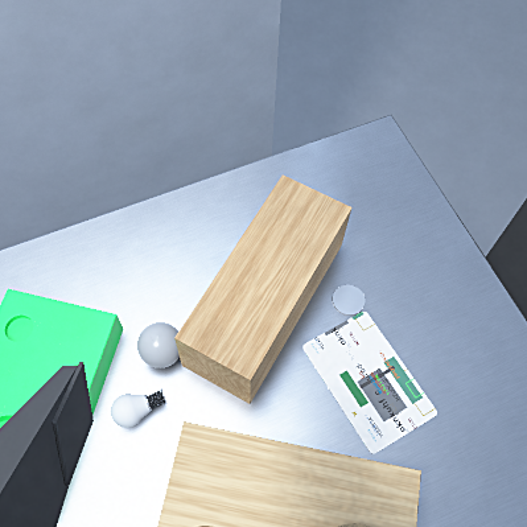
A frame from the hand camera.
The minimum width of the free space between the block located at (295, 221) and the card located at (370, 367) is 0.012 meters.
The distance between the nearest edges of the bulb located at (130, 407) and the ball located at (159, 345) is 0.013 meters.
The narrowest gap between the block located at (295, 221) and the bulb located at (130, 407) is 0.022 meters.
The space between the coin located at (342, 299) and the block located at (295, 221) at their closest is 0.012 meters.
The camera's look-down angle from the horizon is 63 deg.
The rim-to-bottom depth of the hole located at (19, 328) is 0.004 meters.
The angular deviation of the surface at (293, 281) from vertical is 90 deg.
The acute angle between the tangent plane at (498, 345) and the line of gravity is 90 deg.
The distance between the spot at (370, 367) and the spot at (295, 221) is 0.113 meters.
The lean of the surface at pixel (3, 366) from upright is 90 deg.
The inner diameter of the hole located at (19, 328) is 0.019 meters.
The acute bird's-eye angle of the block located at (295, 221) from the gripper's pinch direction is 60 deg.
